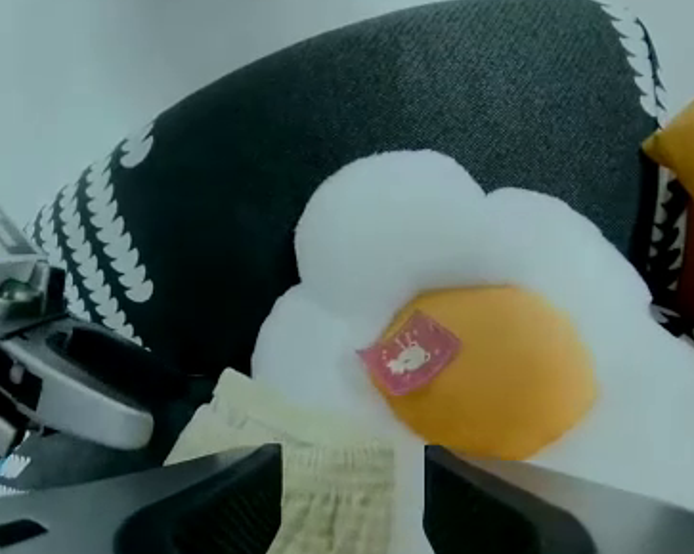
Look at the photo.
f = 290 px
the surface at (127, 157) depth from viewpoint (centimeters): 23.9
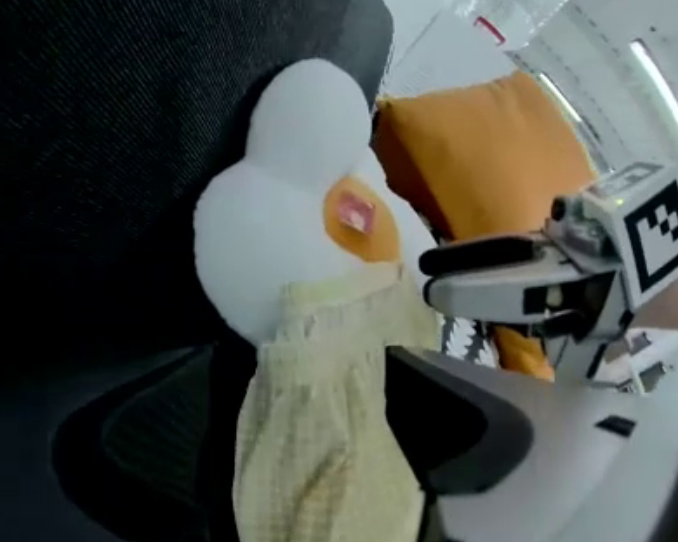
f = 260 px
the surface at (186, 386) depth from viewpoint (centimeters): 6.5
